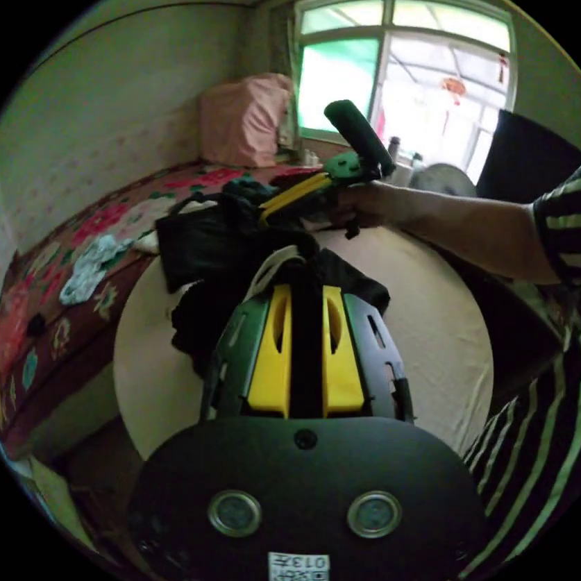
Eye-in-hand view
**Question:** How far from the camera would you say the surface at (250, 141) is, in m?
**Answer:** 1.949 m, roughly.

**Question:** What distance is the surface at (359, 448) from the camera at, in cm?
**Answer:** Maybe 4.3 cm.

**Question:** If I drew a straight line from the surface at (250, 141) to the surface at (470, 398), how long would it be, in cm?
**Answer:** They're about 281.3 cm apart.

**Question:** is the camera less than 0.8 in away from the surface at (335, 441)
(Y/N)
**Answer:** N.

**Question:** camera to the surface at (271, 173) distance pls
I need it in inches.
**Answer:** Roughly 77.2 in.

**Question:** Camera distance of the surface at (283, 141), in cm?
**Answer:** Roughly 216.4 cm.

